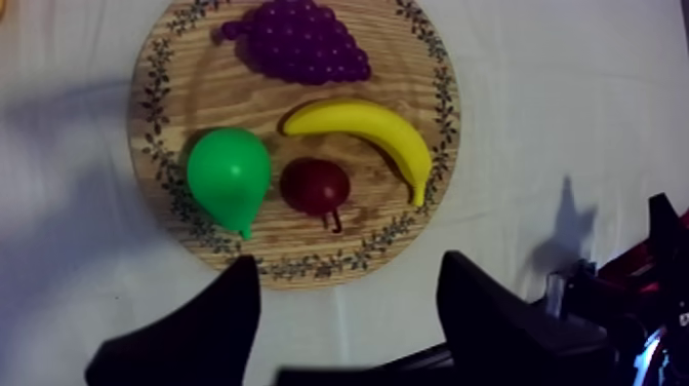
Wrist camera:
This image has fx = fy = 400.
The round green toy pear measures 7 cm across.
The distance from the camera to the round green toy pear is 30 cm.
